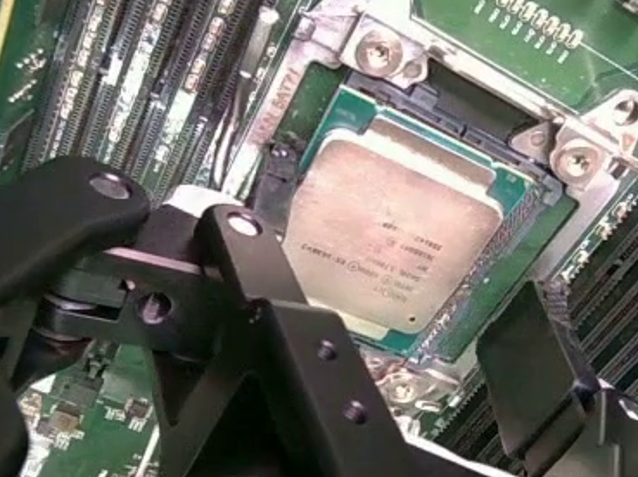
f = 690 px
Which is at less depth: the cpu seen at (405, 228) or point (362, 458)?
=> Point (362, 458) is closest.
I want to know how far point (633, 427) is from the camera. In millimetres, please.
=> Approximately 109 mm.
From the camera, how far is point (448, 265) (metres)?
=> It's about 0.154 m away.
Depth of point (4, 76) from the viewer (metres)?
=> 0.110 m.
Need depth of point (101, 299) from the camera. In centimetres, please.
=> Close to 10.4 cm.
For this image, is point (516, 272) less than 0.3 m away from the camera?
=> yep
